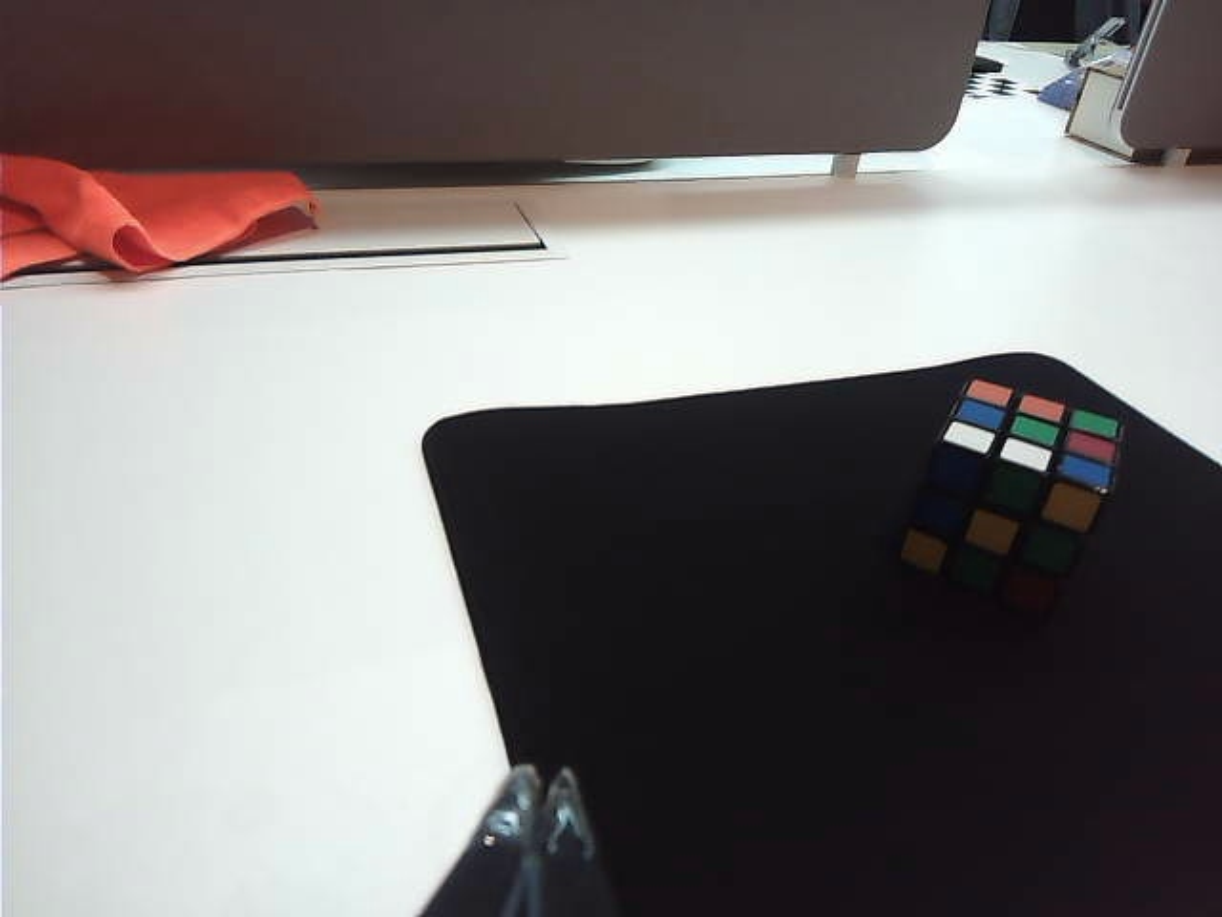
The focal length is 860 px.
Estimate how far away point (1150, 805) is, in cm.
25.7
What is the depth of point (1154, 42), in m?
0.818
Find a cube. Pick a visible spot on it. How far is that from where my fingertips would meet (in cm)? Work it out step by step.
Where the fingertips would meet: at (542, 808), depth ≈ 9.5 cm
Cube: at (1020, 478), depth ≈ 29.8 cm
Forward = object depth − fingertip depth = 29.8 − 9.5 = 20.3 cm
Right of the fingertips ≈ 14.4 cm
Down from the fingertips ≈ -3.2 cm
Total distance = √(forward² + right² + down²) = √(20.3² + 14.4² + (-3.2)²) = 25.1 cm
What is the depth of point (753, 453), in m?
0.397
